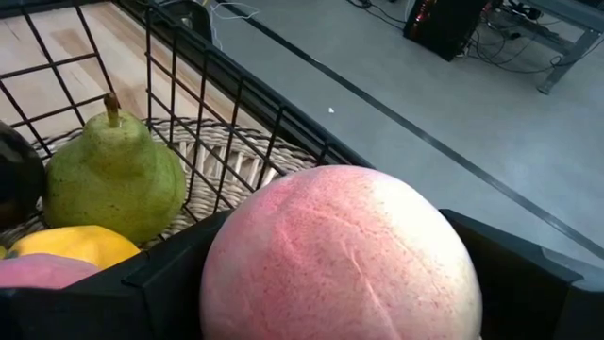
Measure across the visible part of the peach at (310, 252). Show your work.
True size ≈ 6.3 cm
Edges: (209, 252), (466, 252)
Size in pixels = 466 - 209 = 257 px
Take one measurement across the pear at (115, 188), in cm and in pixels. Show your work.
True size ≈ 6.9 cm
Edges: (66, 145), (162, 229)
Size in pixels = √((162 - 66)² + (229 - 145)²) = 128 px
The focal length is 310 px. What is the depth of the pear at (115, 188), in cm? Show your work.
Depth = focal length × true size / size in pixels = 310 × 6.9 / 128 = 16.7 cm
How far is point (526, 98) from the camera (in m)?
2.05
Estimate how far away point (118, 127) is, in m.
0.15
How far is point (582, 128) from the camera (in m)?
1.94
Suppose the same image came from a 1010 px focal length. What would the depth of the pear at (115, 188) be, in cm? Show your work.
Depth = focal length × true size / size in pixels = 1010 × 6.9 / 128 = 54.4 cm
